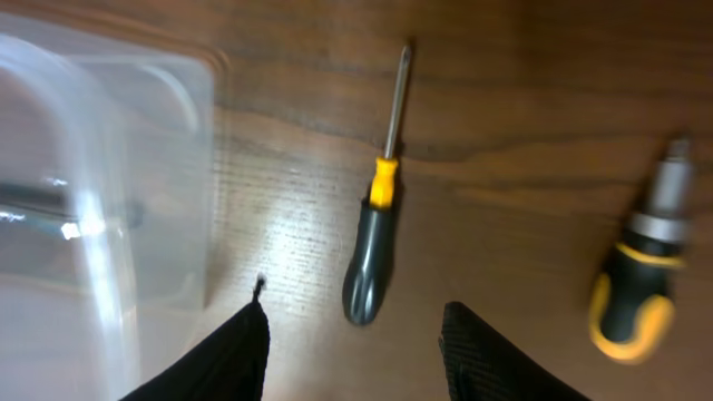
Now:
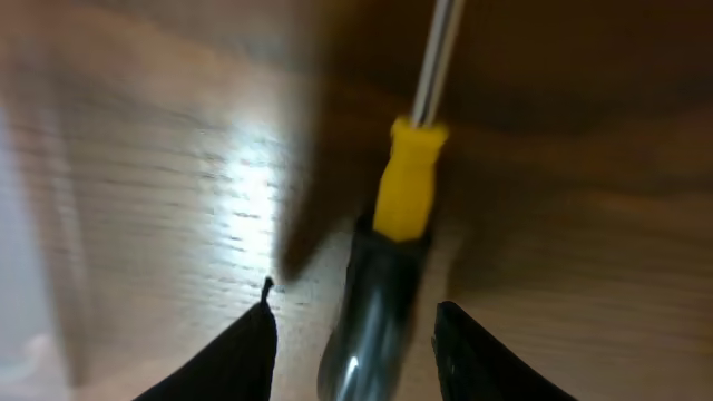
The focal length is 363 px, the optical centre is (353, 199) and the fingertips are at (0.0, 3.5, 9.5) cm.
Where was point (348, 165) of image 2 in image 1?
[358, 176]
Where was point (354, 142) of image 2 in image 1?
[361, 165]
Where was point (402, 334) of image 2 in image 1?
[388, 253]
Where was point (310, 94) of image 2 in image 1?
[342, 145]
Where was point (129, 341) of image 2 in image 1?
[239, 276]
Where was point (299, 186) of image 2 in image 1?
[336, 186]
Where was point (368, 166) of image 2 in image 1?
[367, 176]
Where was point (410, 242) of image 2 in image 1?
[386, 209]
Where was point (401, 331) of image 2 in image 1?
[387, 251]
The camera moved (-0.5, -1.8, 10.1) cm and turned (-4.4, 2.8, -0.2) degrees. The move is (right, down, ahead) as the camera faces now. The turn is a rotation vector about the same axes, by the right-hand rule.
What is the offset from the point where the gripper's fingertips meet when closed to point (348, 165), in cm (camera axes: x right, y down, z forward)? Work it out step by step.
Match in image 1: (358, 176)
Lens distortion: small
With the camera's turn undone = (358, 176) rotated by (4.4, -2.8, 0.2) degrees = (340, 148)
Disparity in y = 148 - 165 = -17 px
Pixels from centre = 148 - 199 = -51 px
Depth = (focal length * move down - pixels from centre * move ahead) / disparity = (363 * (-1.8) - (-51) * 10.1) / (-17) = (-653.4 - (-515.1)) / (-17) = -138.3 / (-17) = 8.1 cm
Right of the camera = (x - centre x) * depth / focal length = (348 - 353) * 8.1 / 363 = -0.1 cm
Down from the camera = (y - centre y) * depth / focal length = (165 - 199) * 8.1 / 363 = -0.8 cm
From the fingertips = (right, down, depth) - fingertips = (-0.1, -0.8, 8.1) - (0.0, 3.5, 9.5) = (-0.1, -4.3, -1.4) cm
Would closing now pinch that exact spot? no
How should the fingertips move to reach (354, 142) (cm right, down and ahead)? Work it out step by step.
Match in image 1: (361, 165)
Lens distortion: small, but the point shifts too little to triangulate reliably
Estimated depth ~ 8.3 cm
Right of the camera = (x - centre x) * depth / focal length = (354 - 353) * 8.3 / 363 = 0.0 cm
Down from the camera = (y - centre y) * depth / focal length = (142 - 199) * 8.3 / 363 = -1.3 cm
From the fingertips = (right, down, depth) - fingertips = (0.0, -1.3, 8.3) - (0.0, 3.5, 9.5) = (0.0, -4.8, -1.2) cm
Would closing now pinch that exact spot? no
